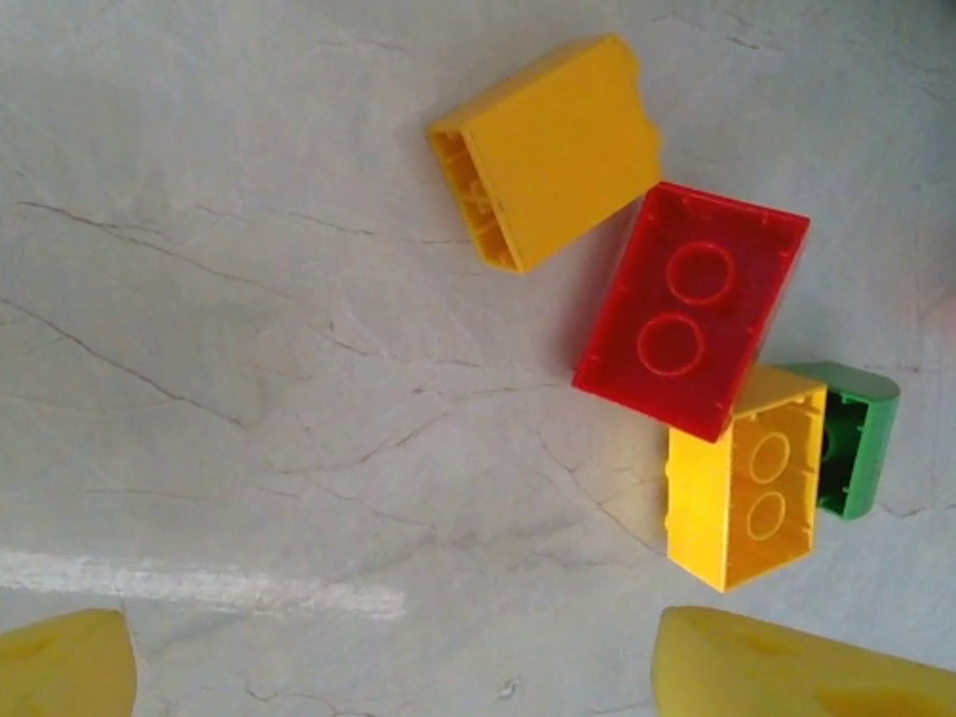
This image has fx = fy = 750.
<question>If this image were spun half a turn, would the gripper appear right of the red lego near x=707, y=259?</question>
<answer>yes</answer>
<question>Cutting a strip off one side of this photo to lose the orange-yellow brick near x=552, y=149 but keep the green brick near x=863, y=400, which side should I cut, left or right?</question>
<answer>left</answer>
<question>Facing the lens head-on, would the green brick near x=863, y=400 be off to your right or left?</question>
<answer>left</answer>
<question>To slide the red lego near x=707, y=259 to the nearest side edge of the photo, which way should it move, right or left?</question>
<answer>right</answer>
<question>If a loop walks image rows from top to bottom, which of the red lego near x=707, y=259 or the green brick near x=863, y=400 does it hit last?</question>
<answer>the green brick</answer>
